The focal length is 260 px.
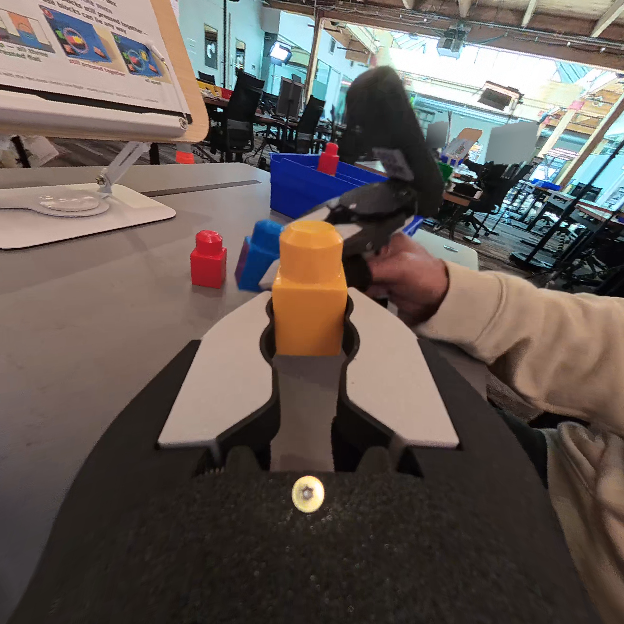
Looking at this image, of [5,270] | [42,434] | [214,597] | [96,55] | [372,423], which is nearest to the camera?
[214,597]

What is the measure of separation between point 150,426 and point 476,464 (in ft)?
0.250

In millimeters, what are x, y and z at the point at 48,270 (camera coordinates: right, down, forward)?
(-262, -41, 261)

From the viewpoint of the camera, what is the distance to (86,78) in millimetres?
266

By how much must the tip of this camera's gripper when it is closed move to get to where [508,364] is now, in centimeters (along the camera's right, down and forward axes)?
(21.5, 6.6, 14.1)

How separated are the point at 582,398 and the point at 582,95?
7.993m

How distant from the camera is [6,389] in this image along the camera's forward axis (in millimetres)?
168

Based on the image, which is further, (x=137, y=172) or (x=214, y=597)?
(x=137, y=172)

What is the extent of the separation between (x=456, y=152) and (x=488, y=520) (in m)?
2.789

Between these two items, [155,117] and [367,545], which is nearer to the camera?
[367,545]

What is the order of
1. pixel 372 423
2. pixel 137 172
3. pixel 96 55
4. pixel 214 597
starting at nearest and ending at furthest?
pixel 214 597 → pixel 372 423 → pixel 96 55 → pixel 137 172

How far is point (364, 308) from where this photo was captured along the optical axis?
0.110 m

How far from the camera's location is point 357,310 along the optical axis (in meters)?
0.108

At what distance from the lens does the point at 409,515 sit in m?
0.046

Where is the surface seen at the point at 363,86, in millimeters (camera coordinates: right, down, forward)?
(34, -150, 175)

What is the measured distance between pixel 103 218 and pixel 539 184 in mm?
6490

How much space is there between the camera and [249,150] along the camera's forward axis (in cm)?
299.8

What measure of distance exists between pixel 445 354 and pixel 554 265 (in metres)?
4.210

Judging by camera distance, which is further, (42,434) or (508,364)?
(508,364)

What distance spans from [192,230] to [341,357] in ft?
1.008

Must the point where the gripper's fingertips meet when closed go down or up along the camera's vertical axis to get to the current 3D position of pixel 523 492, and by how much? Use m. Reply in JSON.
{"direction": "down", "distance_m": 0.046}

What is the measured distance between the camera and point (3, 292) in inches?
8.95

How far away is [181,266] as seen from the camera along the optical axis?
31.9 centimetres

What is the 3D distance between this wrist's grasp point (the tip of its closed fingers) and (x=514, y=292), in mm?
237

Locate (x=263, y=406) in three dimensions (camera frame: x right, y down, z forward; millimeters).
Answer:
(-13, 25, 69)

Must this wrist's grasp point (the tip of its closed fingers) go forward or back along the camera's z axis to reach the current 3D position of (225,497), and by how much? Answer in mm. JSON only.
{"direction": "back", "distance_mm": 95}

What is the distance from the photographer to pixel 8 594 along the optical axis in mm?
108
